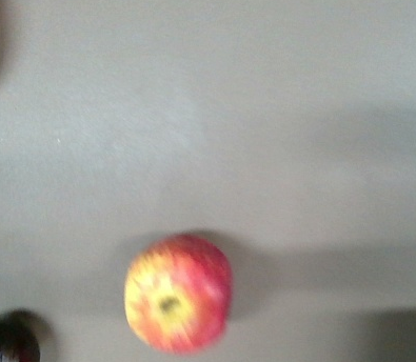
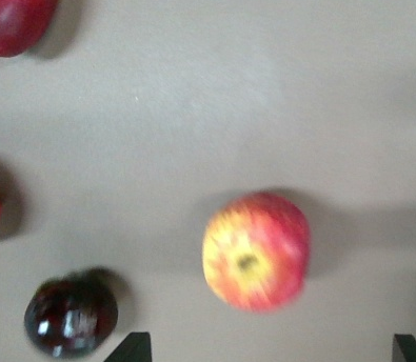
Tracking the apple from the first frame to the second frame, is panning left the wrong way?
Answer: Yes
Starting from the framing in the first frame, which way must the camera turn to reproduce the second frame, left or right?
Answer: Left
